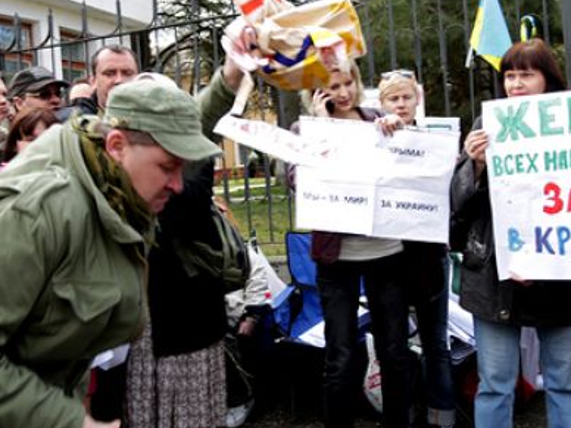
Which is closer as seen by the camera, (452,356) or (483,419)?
(483,419)

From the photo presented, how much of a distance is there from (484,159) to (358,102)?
686 mm

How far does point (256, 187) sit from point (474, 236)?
4773mm

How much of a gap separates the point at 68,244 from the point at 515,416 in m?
3.14

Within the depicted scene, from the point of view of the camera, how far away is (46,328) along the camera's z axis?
65.5 inches

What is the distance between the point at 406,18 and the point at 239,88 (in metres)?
4.46

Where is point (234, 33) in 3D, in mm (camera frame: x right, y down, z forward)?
(-165, -601, 2511)

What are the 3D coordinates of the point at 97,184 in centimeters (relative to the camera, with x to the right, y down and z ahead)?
(-42, -7, 175)

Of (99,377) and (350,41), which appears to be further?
(99,377)

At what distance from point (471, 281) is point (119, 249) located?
5.99 ft

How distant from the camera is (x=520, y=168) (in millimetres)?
3096

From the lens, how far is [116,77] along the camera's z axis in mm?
3705

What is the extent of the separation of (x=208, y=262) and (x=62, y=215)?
1.59 meters

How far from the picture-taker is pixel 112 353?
3.08 meters

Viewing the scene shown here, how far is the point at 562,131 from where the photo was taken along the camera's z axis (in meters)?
3.04

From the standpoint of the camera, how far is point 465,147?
3214 mm

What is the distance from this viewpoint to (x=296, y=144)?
3.22m

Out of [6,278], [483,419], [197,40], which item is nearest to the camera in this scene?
[6,278]

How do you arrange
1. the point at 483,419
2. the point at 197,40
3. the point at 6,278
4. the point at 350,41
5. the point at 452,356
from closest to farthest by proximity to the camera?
the point at 6,278 → the point at 350,41 → the point at 483,419 → the point at 452,356 → the point at 197,40

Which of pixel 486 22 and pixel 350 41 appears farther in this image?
pixel 486 22

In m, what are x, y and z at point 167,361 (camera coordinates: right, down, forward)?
(-0.49, 0.62, 3.22)

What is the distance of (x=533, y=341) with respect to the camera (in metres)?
4.10

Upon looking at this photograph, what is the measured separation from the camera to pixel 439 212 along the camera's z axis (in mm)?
3373
